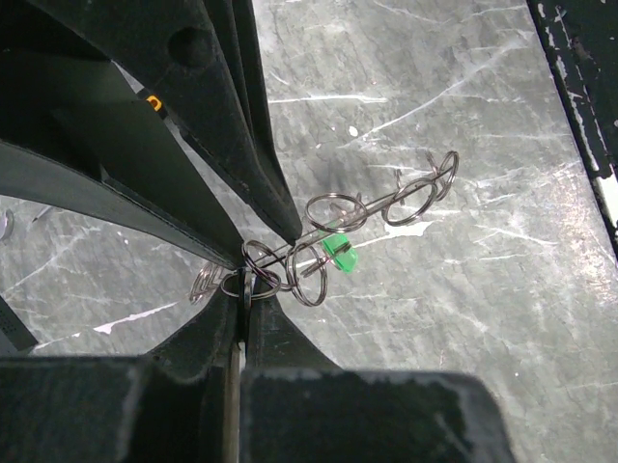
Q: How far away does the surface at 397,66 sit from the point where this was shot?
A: ~31.2 cm
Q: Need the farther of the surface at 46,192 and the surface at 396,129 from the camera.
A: the surface at 396,129
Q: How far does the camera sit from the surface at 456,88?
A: ~30.6 cm
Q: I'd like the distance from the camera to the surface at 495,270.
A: ~31.3 cm
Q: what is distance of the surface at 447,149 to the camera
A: ~31.1 cm
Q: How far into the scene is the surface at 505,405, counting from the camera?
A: ~32.0 cm
